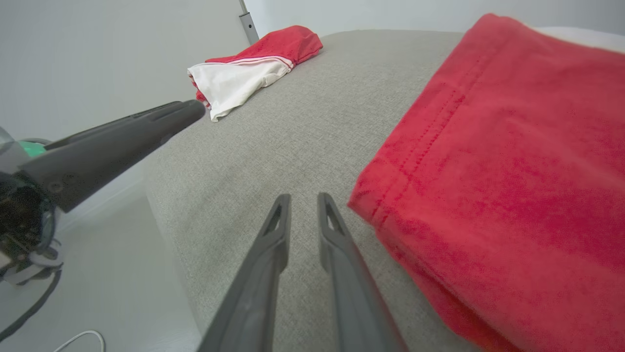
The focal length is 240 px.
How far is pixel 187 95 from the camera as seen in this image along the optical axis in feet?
3.009

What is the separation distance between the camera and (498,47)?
4.85 inches

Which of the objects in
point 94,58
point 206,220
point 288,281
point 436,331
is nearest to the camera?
point 436,331

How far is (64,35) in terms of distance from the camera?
2.184 ft

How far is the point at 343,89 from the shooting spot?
271 mm

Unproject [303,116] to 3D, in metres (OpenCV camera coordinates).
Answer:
(-0.010, -0.086, 0.261)

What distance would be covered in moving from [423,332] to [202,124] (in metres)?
0.361

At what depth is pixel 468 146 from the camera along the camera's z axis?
109mm

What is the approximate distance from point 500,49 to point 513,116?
0.143 ft

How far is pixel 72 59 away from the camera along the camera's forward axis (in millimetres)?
701

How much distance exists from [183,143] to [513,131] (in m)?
0.367

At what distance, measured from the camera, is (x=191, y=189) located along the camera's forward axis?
26.1 centimetres

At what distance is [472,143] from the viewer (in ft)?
0.357

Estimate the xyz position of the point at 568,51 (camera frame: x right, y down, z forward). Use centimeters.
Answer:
(13.2, -7.4, 11.5)

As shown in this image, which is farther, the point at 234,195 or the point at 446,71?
the point at 234,195

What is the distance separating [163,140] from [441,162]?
0.146 metres

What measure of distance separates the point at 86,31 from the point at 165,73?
236 mm

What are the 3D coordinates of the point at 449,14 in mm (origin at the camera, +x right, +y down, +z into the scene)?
(281, -372, 478)

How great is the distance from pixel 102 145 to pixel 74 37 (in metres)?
0.963

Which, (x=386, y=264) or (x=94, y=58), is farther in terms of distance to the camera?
(x=94, y=58)

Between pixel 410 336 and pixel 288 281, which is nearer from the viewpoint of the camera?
pixel 410 336

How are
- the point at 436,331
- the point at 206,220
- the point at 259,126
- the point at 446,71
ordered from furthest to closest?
the point at 259,126 > the point at 206,220 > the point at 446,71 > the point at 436,331

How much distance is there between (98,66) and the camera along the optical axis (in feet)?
2.433
